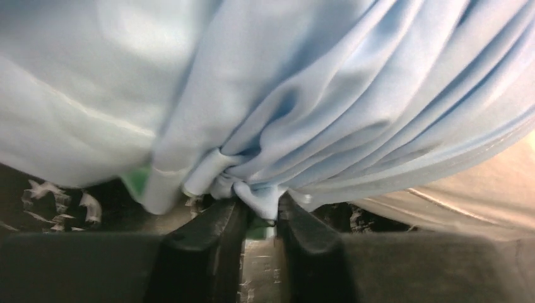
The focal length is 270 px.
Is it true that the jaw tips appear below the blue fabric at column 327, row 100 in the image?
yes
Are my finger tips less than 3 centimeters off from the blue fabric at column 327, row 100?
no
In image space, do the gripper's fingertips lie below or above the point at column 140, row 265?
above
